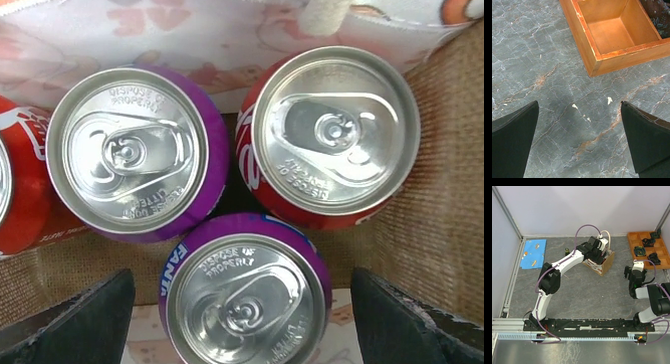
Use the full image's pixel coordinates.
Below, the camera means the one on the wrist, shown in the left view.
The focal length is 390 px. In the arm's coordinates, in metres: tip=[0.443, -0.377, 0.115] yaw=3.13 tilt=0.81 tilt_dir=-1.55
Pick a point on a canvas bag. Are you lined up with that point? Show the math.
Canvas bag: pixel (471, 164)
Where the gripper would land if lowered vertically: (239, 274)
Error right in the image ~ 0.065 m
Error up in the image ~ 0.038 m
Image right, in the arm's axes = (cos(yaw), sin(yaw)) = (cos(3.13), sin(3.13)) = (-1.000, 0.012)
Image up, in the arm's axes = (-sin(yaw), cos(yaw)) = (-0.012, -1.000)
Move = error right * image right + error up * image up = 0.065 * (-1.000, 0.012) + 0.038 * (-0.012, -1.000) = (-0.065, -0.037) m
Target = tip + move = (0.443, -0.377) + (-0.065, -0.037) = (0.378, -0.414) m
Distance to move = sqrt((-0.065)**2 + (-0.037)**2) = 0.075 m
Lined up (within 0.02 m)? 0.075 >= 0.02, so no
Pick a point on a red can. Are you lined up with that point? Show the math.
Red can: pixel (335, 134)
Where the gripper would land if lowered vertically: (239, 274)
Error right in the image ~ 0.032 m
Error up in the image ~ 0.048 m
Image right, in the arm's axes = (cos(yaw), sin(yaw)) = (cos(3.13), sin(3.13)) = (-1.000, 0.012)
Image up, in the arm's axes = (-sin(yaw), cos(yaw)) = (-0.012, -1.000)
Move = error right * image right + error up * image up = 0.032 * (-1.000, 0.012) + 0.048 * (-0.012, -1.000) = (-0.033, -0.048) m
Target = tip + move = (0.443, -0.377) + (-0.033, -0.048) = (0.410, -0.425) m
Distance to move = sqrt((-0.033)**2 + (-0.048)**2) = 0.058 m
Lined up (within 0.02 m)? 0.058 >= 0.02, so no
